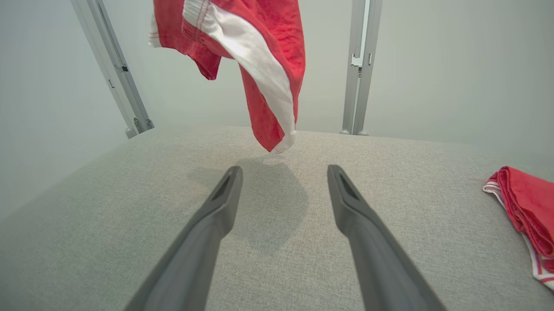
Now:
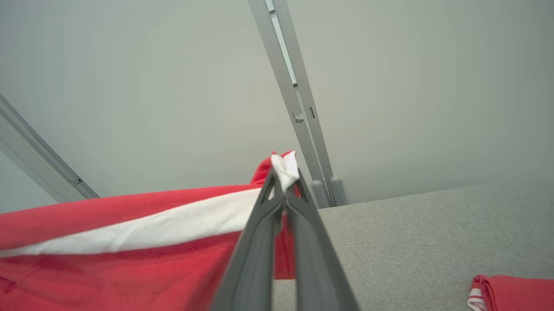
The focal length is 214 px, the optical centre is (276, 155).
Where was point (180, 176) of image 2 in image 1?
[223, 91]
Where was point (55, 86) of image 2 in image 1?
out of view
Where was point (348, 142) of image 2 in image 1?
[389, 98]
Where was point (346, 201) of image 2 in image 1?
hidden
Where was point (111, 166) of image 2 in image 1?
[161, 63]
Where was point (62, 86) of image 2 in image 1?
out of view
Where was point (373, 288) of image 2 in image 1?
[404, 170]
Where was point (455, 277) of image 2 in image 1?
[474, 177]
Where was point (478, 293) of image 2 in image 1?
[493, 183]
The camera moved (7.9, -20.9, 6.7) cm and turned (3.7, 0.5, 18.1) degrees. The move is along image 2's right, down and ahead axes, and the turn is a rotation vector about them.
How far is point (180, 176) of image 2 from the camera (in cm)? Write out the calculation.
Same point in image 1: (223, 91)
Lens distortion: small
Without the rotation = (223, 91) rotated by (-3.7, -0.5, -18.1) degrees = (207, 125)
Shift in y = 125 - 176 = -51 px
Pixels from centre = 125 - 155 = -30 px
Depth = (focal length × move down - pixels from centre × move ahead) / shift = (214 × (-20.9) - (-30) × 6.7) / (-51) = (-4472.6 - (-201)) / (-51) = -4271.6 / (-51) = 83.8 cm
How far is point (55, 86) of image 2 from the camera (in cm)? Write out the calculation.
Same point in image 1: out of view, so can't triangulate
Depth ≈ 68.7 cm
